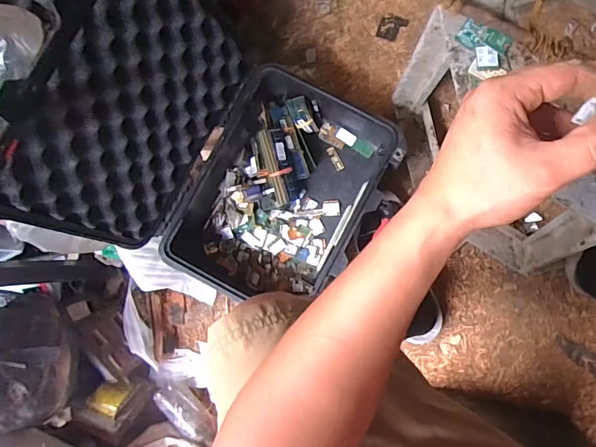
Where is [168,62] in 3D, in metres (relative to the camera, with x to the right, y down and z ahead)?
(-0.172, -0.219, 0.629)

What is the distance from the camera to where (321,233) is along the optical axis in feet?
2.597

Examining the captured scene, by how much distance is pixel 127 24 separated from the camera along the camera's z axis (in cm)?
56.1

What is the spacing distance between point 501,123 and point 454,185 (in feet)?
0.135

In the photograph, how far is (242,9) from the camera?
33.79 inches

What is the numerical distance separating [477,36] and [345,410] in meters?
0.368

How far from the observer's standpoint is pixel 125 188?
2.176 feet

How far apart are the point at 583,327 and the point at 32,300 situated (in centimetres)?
95.2

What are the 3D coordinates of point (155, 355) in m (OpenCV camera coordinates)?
(-0.252, 0.241, 0.835)

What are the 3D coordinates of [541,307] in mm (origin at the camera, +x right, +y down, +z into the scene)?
(423, 147, 707)

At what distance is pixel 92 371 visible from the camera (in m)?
0.811

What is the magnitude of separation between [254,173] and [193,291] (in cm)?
25.9

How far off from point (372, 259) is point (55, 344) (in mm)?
710

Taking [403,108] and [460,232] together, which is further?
[403,108]

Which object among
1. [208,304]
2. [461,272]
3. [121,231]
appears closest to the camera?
[121,231]

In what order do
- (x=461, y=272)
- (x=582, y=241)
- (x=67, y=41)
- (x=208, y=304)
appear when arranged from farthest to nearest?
1. (x=208, y=304)
2. (x=461, y=272)
3. (x=67, y=41)
4. (x=582, y=241)

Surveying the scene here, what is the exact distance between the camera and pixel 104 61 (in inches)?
22.07

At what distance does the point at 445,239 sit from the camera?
24.6 centimetres

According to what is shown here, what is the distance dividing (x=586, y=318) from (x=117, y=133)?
0.782 m

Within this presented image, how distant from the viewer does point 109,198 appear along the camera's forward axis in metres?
0.649

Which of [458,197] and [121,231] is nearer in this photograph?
[458,197]

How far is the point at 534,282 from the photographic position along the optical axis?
713 millimetres

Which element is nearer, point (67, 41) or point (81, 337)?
point (67, 41)
